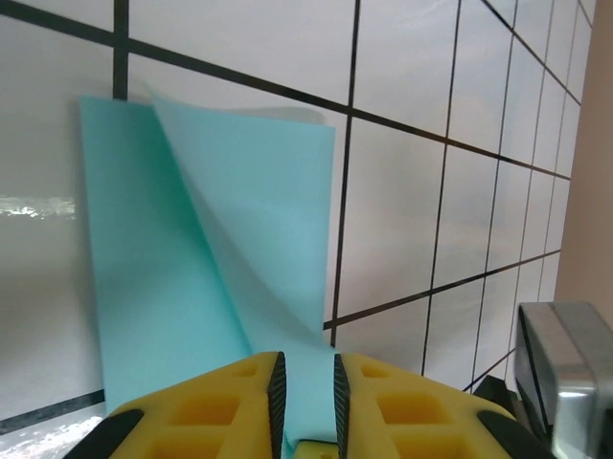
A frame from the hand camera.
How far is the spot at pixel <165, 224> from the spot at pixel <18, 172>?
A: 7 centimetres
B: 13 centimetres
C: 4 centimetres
C
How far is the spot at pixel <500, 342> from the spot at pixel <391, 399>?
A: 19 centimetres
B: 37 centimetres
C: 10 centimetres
B
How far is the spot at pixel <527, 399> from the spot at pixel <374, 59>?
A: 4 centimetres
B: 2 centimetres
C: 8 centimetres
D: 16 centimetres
D
